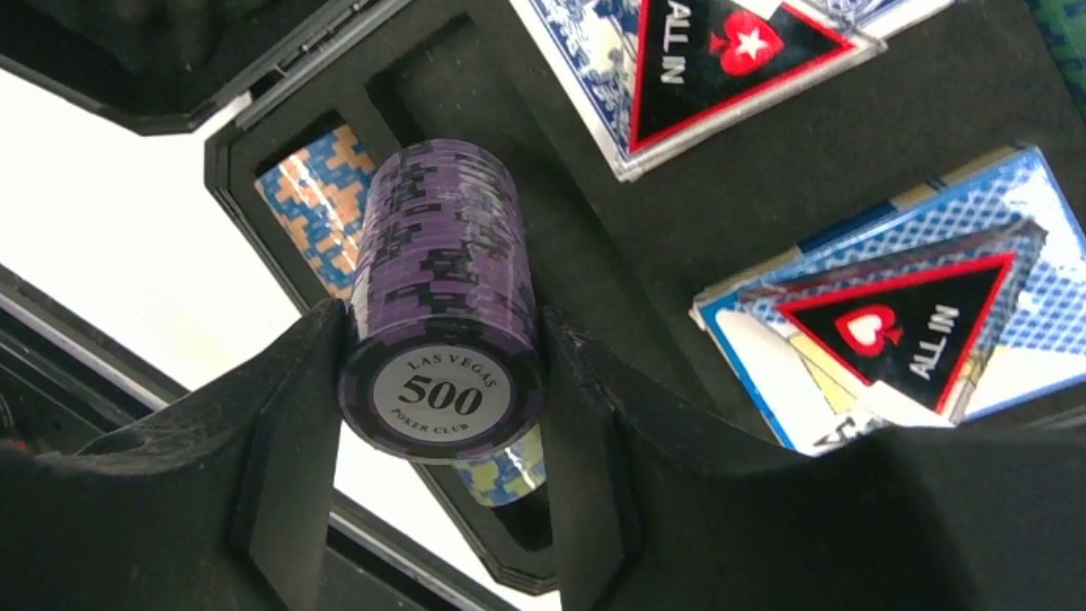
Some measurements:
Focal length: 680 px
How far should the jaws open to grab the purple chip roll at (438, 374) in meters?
My estimate is 0.037 meters.
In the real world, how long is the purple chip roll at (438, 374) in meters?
Probably 0.076 meters.
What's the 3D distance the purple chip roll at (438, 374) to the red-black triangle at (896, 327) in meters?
Estimated: 0.129 meters.
